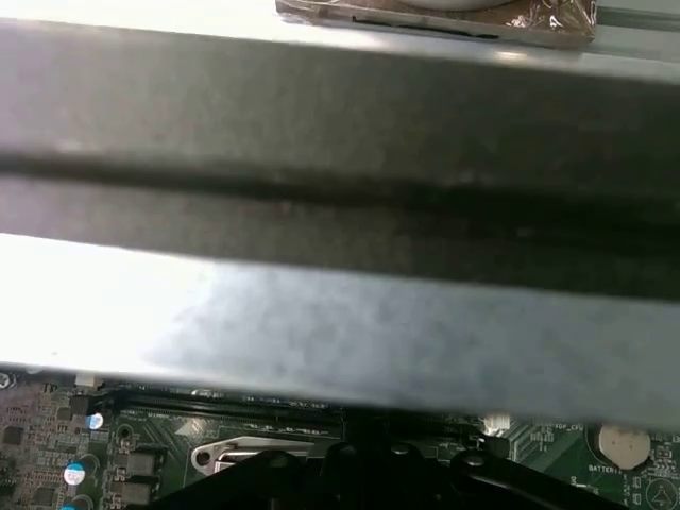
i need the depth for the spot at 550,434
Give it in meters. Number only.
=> 0.164
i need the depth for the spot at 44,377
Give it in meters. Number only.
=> 0.165
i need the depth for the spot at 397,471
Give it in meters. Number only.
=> 0.132
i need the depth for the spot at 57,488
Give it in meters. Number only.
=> 0.159
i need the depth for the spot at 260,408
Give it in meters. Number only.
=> 0.163
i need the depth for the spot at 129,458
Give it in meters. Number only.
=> 0.155
